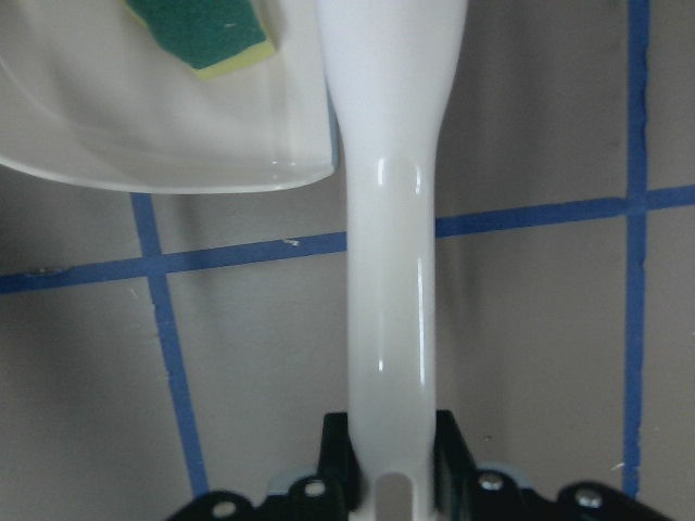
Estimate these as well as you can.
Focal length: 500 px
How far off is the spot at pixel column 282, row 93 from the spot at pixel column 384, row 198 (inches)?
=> 4.7 inches
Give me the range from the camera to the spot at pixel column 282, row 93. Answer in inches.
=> 8.9 inches
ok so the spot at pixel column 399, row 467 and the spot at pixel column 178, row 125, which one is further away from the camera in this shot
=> the spot at pixel column 178, row 125
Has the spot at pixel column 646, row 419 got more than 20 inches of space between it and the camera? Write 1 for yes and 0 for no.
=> 0
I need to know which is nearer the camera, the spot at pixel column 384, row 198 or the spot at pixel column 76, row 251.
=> the spot at pixel column 384, row 198
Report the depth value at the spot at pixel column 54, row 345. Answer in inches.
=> 10.4 inches
